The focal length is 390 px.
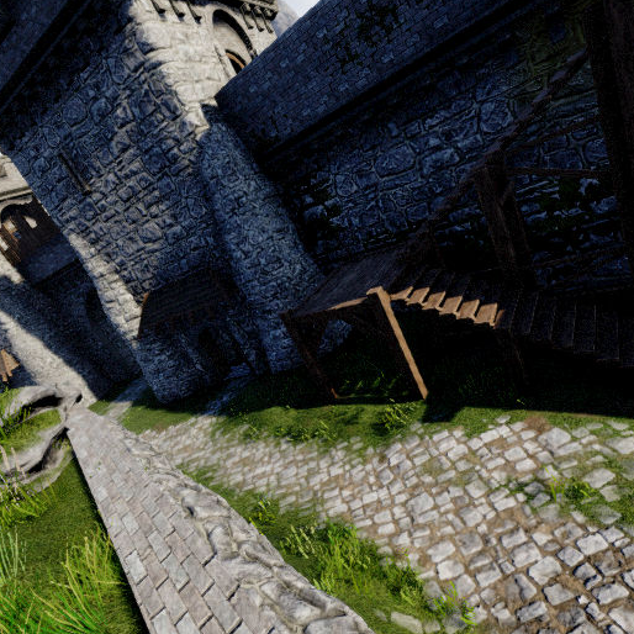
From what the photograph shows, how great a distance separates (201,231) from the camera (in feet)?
50.5

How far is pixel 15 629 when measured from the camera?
287cm

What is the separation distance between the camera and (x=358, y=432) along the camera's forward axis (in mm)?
10439

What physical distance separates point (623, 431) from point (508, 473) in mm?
2042

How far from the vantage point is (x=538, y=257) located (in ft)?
40.1

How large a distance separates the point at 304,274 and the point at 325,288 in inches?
110

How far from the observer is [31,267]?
81.6 ft

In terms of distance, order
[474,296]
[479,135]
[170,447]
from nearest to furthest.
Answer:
[474,296]
[479,135]
[170,447]

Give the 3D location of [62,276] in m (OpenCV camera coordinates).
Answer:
(-15.97, -2.50, 24.39)

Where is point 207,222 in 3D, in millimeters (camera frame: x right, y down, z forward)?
(-4189, -3593, 15096)

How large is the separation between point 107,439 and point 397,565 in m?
4.97

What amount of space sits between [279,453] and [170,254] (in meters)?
9.78

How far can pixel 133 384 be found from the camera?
85.4ft

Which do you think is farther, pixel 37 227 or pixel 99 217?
pixel 37 227

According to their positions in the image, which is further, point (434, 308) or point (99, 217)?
point (99, 217)

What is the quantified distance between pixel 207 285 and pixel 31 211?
1397 centimetres

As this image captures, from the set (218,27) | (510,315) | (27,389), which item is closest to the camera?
(27,389)

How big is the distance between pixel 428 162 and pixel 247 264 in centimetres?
697

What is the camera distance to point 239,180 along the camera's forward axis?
13.8 meters

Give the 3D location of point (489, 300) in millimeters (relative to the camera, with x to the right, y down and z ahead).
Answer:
(3989, -378, 9304)

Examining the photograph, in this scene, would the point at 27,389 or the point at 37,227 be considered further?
the point at 37,227

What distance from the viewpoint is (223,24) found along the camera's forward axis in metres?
16.7

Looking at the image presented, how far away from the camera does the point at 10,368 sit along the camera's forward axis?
989 inches
